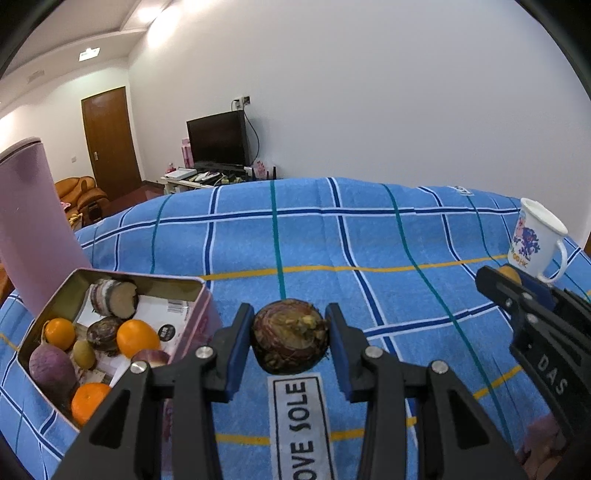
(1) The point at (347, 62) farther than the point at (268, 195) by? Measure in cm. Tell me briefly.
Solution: By about 62.8 cm.
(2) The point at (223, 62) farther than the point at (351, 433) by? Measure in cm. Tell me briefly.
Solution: By about 123.2 cm.
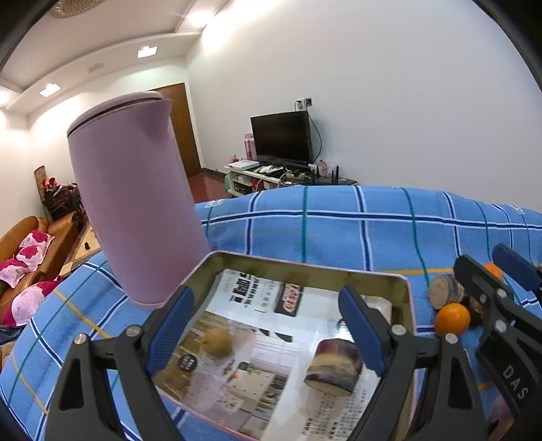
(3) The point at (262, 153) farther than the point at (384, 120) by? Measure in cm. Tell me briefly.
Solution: By about 101.2 cm.
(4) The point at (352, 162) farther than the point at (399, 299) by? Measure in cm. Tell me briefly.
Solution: By about 125.7 cm.
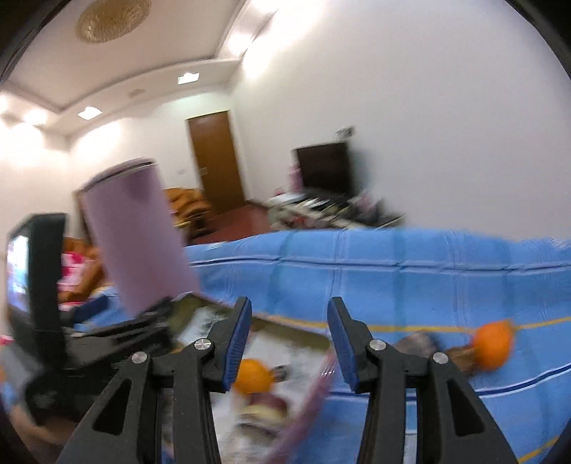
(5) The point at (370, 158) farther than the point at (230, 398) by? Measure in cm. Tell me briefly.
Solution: By about 131.3 cm.
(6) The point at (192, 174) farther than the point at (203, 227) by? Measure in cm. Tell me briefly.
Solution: By about 73.2 cm.
